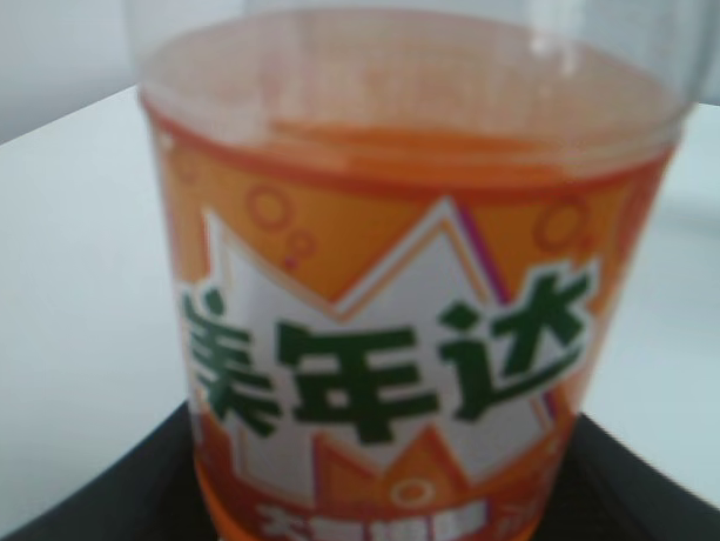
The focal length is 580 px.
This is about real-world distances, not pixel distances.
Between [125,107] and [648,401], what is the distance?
386 mm

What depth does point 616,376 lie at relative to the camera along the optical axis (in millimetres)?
227

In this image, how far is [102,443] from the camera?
0.651 ft

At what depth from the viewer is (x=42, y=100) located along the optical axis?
447 mm

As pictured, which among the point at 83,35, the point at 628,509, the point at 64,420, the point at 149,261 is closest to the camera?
the point at 628,509

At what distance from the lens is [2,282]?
0.865 ft

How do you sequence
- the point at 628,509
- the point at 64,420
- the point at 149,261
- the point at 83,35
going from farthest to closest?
the point at 83,35 → the point at 149,261 → the point at 64,420 → the point at 628,509

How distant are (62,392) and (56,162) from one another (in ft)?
0.630

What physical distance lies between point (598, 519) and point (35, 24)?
0.484 m

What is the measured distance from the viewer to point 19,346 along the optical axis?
23.3 centimetres

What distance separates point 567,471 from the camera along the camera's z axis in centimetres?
9.2

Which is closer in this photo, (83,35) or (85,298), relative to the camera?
(85,298)

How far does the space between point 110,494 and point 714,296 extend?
27.3 cm

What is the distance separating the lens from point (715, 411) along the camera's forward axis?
21.5cm

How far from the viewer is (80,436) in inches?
7.88

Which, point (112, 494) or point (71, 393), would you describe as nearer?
point (112, 494)

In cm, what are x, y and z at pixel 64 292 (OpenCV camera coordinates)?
(-13.1, 1.0, 25.9)

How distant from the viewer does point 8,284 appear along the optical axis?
263 mm

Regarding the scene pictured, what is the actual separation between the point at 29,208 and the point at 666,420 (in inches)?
12.45

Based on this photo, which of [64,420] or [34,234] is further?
[34,234]

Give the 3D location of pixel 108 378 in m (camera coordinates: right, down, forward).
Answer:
(-0.095, 0.040, 0.221)

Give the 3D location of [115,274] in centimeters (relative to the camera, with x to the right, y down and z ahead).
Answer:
(-11.3, 0.2, 27.0)

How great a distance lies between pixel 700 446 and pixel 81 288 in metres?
0.255
